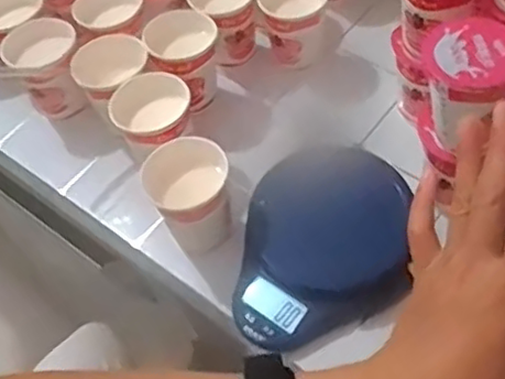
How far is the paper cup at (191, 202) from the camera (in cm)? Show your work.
Endpoints: (189, 135), (189, 255)
True size ≈ 9.8 cm
Size in pixels = 255 - 135 = 120 px
Focal length ≈ 670 px
Depth = focal length * true size / size in pixels = 670 * 9.8 / 120 = 54.7 cm
